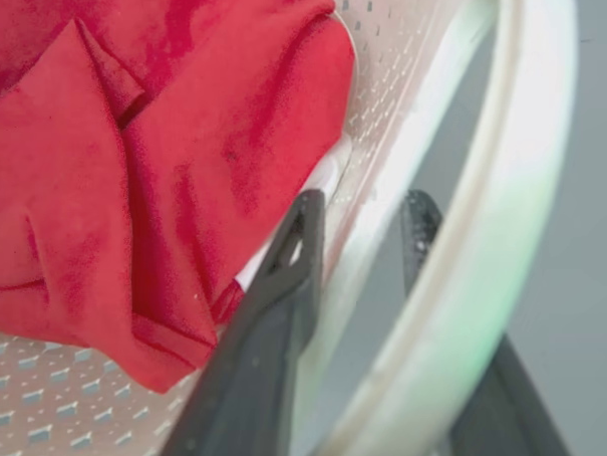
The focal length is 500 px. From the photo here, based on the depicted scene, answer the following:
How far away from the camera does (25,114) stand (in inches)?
7.68

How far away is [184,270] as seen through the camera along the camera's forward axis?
0.629 feet

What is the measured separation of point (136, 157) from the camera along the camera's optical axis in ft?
0.639

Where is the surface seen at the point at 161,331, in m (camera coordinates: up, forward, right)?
(-0.037, 0.191, -0.051)

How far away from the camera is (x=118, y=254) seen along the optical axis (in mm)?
183

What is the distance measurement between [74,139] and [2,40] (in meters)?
0.055

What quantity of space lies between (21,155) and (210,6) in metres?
0.092

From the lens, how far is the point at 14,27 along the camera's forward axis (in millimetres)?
198

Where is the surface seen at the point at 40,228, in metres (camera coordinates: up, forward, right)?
(0.000, 0.186, -0.093)

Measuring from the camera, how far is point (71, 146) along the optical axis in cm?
19.1

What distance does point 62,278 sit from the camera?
184 mm

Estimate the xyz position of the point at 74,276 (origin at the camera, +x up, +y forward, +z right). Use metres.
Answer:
(-0.017, 0.185, -0.080)

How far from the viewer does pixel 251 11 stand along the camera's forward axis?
189 millimetres

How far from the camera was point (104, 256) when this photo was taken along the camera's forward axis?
0.604ft
